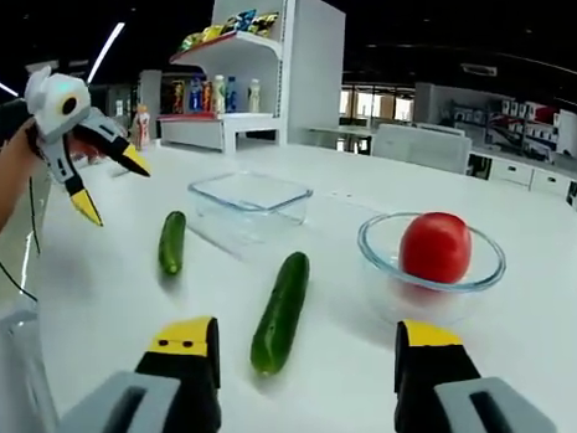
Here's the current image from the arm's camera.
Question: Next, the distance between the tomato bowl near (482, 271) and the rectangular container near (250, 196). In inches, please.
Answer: 16.7 in.

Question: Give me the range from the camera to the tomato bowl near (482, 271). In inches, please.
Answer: 8.4 in.

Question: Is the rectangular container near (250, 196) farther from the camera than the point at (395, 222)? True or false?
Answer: True.

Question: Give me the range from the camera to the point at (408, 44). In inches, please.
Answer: 145.5 in.

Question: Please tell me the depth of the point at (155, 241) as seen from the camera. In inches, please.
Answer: 14.4 in.

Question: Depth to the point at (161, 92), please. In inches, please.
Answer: 225.3 in.

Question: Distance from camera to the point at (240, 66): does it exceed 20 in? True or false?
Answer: True.

